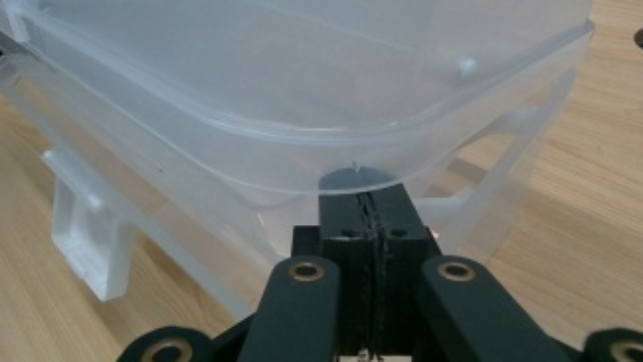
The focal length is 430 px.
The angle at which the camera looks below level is 47°.
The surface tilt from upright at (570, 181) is 90°.
